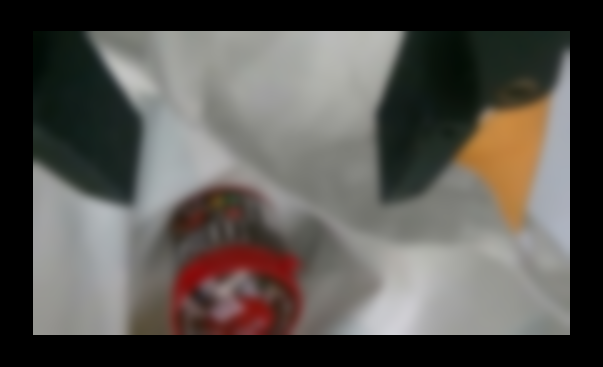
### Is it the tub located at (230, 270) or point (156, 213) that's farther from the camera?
point (156, 213)

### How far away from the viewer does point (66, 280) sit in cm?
about 21.5 centimeters

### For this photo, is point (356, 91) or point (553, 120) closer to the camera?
point (356, 91)

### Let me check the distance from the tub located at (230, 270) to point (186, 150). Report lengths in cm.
about 6.4 centimeters

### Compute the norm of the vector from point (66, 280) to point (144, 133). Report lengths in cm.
about 9.3 centimeters

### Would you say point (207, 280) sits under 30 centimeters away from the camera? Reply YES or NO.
YES

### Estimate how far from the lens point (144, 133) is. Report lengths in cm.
about 19.3 centimeters

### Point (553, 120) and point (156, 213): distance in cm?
about 25.8 centimeters

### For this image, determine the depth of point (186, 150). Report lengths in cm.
about 20.6 centimeters

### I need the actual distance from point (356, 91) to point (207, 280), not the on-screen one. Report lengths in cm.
about 10.6 centimeters

